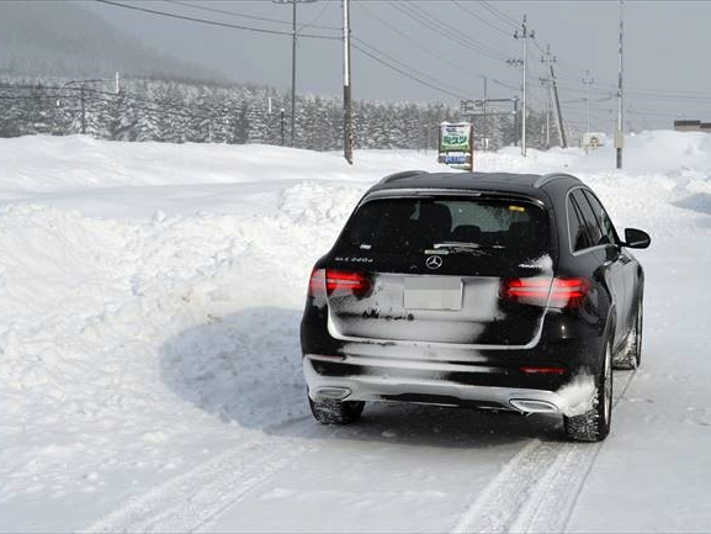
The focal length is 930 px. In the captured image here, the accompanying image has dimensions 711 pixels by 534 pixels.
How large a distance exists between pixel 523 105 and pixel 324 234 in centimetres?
6447

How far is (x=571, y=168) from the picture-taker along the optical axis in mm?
75412

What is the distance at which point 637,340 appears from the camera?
8367 millimetres

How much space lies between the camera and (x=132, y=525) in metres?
4.48

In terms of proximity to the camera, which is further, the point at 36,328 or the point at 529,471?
the point at 36,328

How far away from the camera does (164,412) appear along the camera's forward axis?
679 cm

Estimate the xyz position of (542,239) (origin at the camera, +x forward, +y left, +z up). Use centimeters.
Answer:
(558, -112, 16)

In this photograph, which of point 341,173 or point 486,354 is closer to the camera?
point 486,354

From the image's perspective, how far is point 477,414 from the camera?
685cm

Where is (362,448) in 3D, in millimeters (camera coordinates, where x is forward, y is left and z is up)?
(5918, -47, -1146)

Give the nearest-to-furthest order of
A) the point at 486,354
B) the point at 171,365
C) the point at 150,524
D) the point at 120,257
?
the point at 150,524
the point at 486,354
the point at 171,365
the point at 120,257

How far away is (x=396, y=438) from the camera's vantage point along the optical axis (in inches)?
242

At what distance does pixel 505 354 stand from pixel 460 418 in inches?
60.4

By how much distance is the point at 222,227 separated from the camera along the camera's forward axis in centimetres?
1272

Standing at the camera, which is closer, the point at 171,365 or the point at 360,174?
the point at 171,365

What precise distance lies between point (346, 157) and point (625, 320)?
116 ft

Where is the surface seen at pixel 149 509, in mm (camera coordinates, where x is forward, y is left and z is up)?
(4701, 1032, -1217)

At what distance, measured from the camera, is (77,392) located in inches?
281

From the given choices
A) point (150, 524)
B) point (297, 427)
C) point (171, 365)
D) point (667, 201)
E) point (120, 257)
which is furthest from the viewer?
point (667, 201)

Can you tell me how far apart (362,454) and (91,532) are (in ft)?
6.14

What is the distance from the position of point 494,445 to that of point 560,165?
75059 mm

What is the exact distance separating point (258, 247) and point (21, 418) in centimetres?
628

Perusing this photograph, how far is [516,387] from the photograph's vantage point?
5321 millimetres
